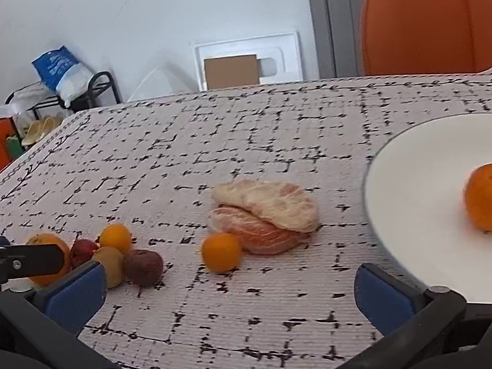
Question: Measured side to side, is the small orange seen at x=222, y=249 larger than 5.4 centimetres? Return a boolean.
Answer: false

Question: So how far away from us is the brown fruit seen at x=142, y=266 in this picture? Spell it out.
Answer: twenty-four centimetres

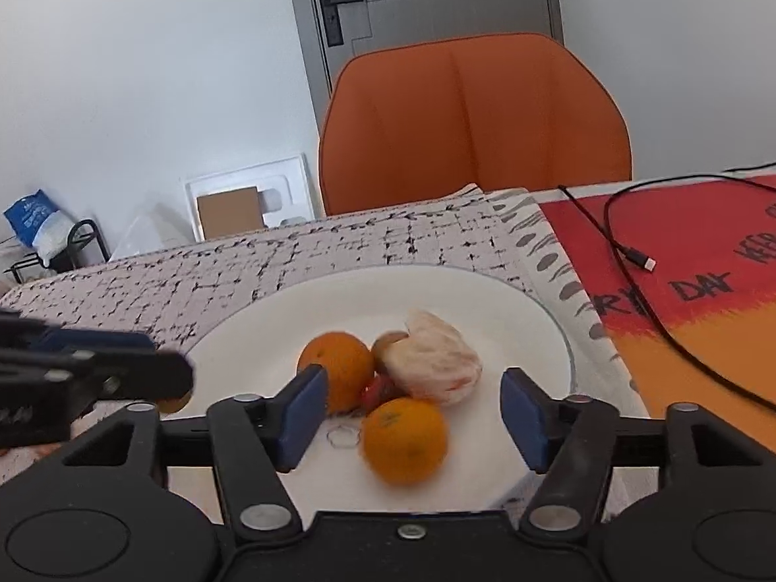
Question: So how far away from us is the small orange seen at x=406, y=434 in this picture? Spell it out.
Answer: nineteen centimetres

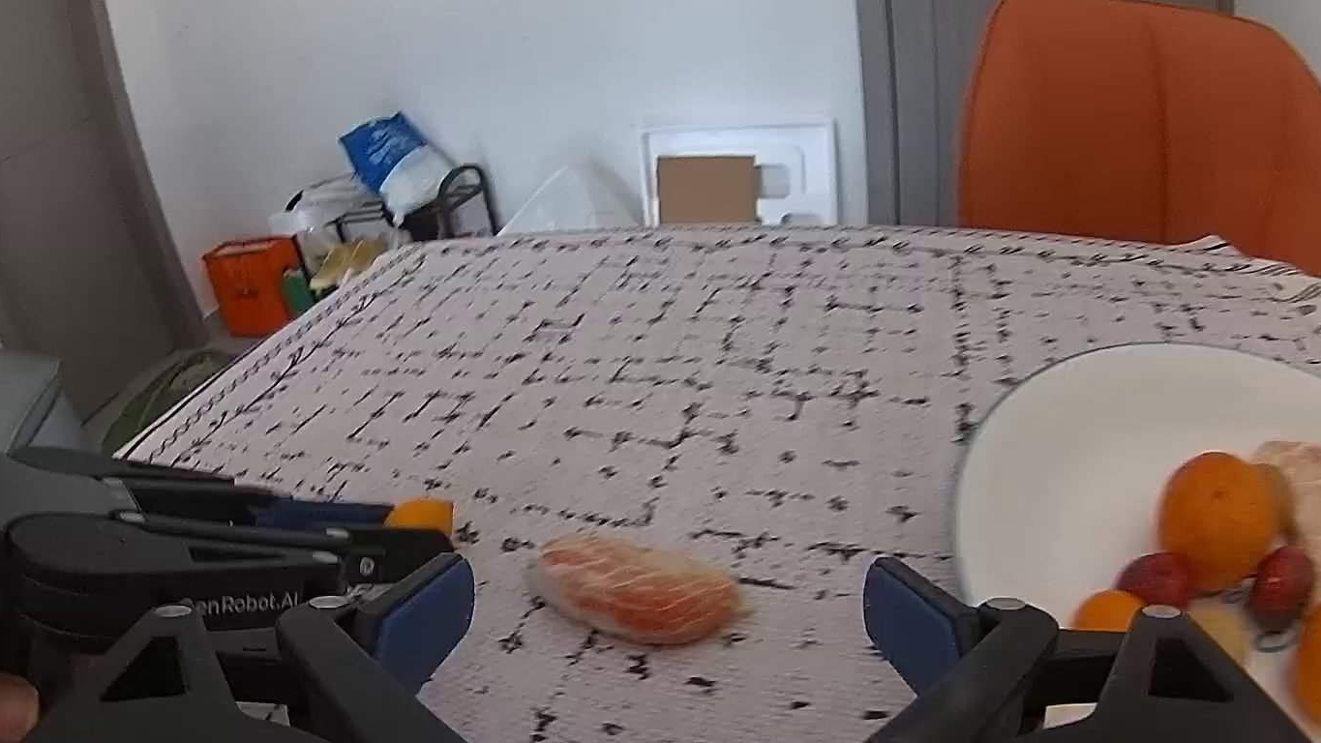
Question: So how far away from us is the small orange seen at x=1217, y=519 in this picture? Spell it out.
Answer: sixteen centimetres

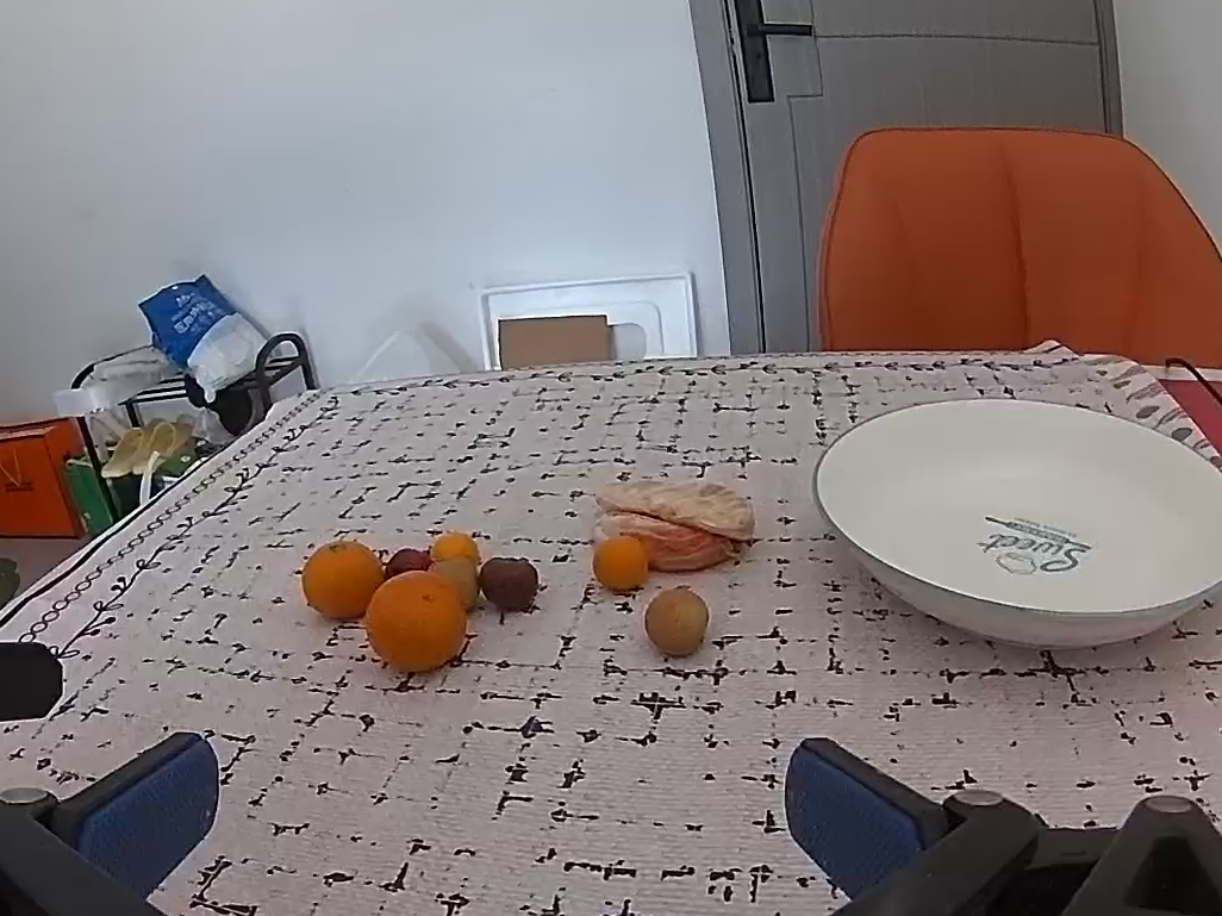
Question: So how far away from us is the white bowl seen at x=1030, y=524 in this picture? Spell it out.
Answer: thirty-seven centimetres

